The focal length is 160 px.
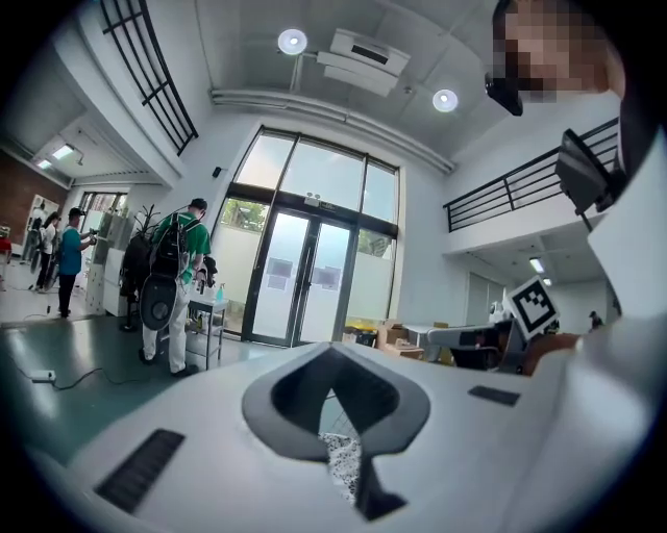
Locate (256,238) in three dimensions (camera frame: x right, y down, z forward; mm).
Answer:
(-1272, -459, 2474)

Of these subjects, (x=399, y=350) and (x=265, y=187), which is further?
(x=265, y=187)

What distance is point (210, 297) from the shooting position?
1.501m

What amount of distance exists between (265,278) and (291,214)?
1193 mm

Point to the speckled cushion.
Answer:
(342, 464)

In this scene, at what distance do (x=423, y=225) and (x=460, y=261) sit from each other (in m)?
1.373

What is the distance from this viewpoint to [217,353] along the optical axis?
61.60 inches

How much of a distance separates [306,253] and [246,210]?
4.346 feet

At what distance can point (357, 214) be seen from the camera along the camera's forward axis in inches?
114.98

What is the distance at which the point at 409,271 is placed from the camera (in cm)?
277.8

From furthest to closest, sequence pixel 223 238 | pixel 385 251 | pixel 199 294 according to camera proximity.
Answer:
pixel 385 251, pixel 223 238, pixel 199 294

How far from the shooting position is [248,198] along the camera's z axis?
8.022 ft

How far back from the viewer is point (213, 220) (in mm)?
2152

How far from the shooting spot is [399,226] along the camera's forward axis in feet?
10.000

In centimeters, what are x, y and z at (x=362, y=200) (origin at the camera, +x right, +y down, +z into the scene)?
(59.9, -133.4, 301.0)

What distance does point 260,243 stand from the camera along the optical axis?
245.0 centimetres

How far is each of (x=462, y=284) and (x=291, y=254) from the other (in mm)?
3866

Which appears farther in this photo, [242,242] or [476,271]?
[476,271]
